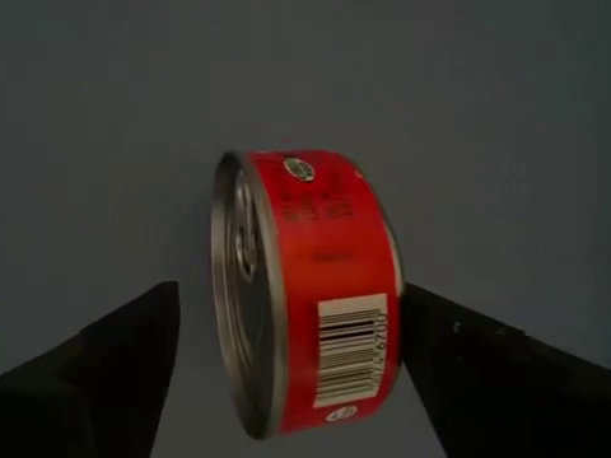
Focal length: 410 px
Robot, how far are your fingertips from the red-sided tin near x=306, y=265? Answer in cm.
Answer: Close to 2.8 centimetres.
